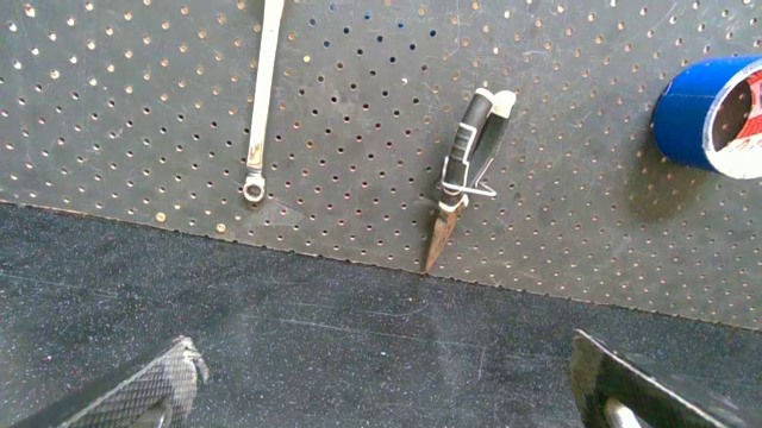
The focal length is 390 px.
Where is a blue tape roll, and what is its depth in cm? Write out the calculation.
Location: (694, 95)
Edge pixels: (707, 60), (707, 169)
Apparent size = 169 - 60 = 109 px
Real size ≈ 8.7 cm
Depth = focal length · real size / apparent size = 390 · 8.7 / 109 = 31.1 cm
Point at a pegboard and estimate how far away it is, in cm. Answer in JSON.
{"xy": [614, 227], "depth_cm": 37.0}
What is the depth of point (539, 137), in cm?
33.1
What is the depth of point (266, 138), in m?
0.32
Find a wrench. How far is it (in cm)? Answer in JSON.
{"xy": [255, 172], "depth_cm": 32.6}
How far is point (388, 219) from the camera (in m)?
0.35
